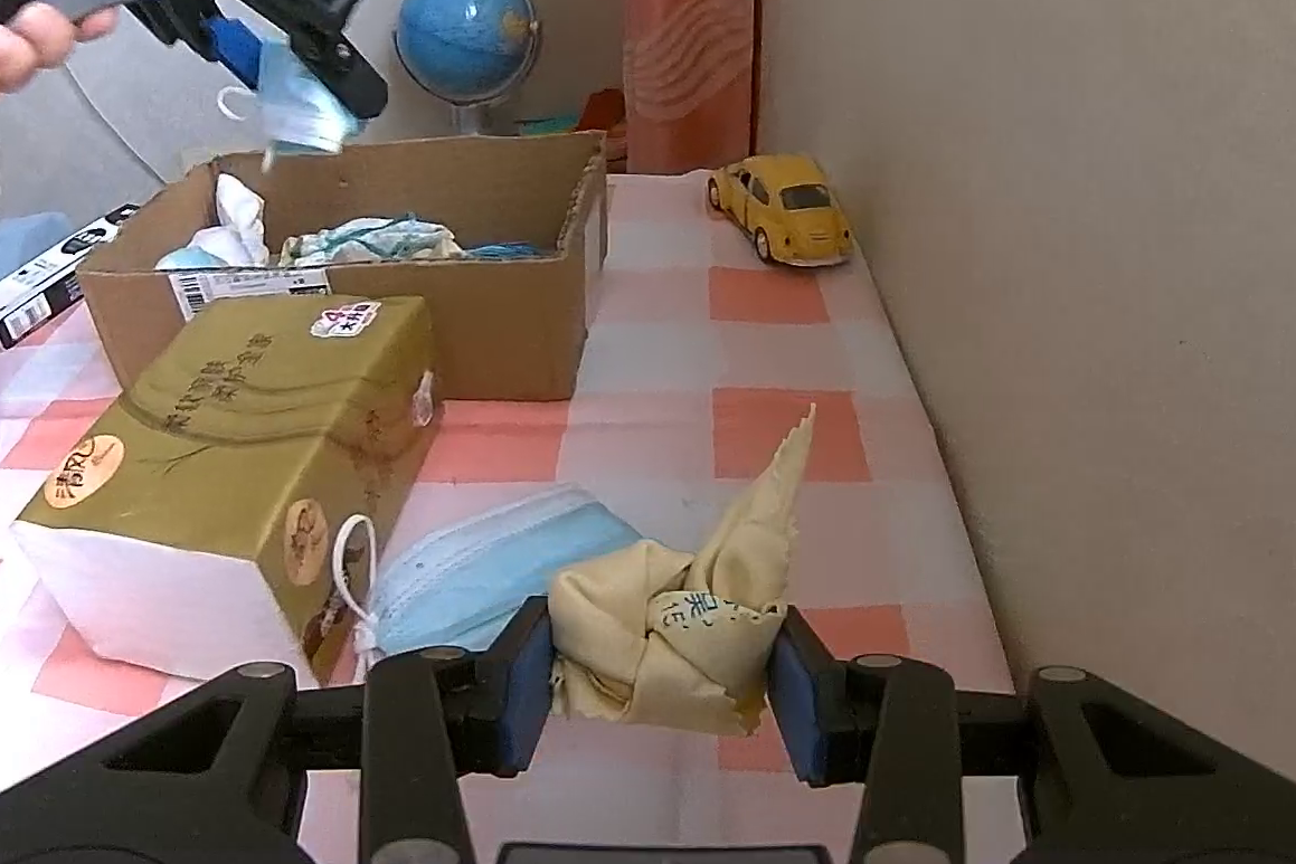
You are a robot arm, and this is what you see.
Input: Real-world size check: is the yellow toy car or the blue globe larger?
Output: the blue globe
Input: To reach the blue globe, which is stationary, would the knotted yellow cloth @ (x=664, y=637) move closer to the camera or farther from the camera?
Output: farther
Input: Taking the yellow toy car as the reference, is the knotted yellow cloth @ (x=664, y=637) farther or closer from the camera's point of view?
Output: closer
